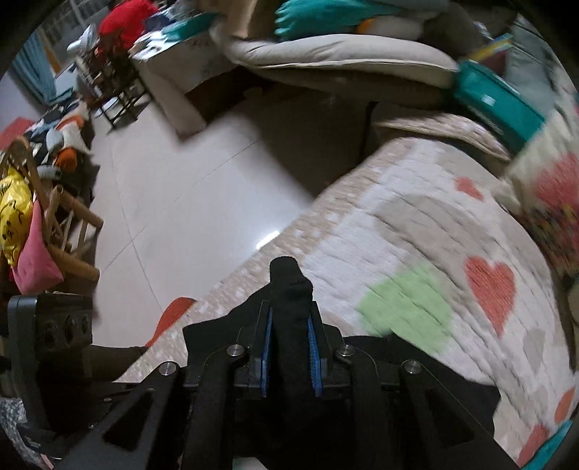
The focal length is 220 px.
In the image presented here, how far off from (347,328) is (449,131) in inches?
12.10

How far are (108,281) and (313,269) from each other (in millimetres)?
828

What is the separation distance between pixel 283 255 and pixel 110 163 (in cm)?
130.6

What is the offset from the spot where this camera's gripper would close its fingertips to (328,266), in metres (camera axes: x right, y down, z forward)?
(0.039, -0.020, 0.081)

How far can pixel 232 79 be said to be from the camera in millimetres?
744

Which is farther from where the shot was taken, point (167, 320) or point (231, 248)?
point (231, 248)

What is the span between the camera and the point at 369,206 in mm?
226

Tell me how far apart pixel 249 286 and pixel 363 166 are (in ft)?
0.70

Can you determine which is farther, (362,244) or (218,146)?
(218,146)

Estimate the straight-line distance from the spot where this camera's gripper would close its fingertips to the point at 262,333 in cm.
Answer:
4.1

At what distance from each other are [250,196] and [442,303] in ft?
2.00

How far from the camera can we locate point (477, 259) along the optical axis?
17.5cm

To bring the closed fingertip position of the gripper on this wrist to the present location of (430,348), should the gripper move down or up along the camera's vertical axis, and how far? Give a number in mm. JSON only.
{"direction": "down", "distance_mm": 56}

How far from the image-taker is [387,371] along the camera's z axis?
0.07 metres

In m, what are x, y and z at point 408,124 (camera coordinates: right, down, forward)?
(0.179, -0.184, 0.254)

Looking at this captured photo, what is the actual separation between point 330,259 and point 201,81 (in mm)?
945

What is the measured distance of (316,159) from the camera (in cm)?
69.6

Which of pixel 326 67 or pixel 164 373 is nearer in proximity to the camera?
pixel 164 373

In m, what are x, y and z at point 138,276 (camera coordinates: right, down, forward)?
(-0.500, 0.093, 0.630)

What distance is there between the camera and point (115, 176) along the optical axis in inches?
33.34

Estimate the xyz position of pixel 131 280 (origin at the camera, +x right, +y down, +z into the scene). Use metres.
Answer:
(-0.534, 0.108, 0.629)

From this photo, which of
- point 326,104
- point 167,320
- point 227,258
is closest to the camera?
point 167,320

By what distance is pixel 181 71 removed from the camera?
59.9cm

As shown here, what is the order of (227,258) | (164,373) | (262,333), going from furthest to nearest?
(227,258) > (262,333) > (164,373)

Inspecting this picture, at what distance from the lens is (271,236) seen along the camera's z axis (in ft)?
2.05

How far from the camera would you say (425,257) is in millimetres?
190

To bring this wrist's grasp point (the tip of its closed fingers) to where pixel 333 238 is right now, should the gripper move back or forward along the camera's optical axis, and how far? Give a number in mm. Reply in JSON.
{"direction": "forward", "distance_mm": 94}
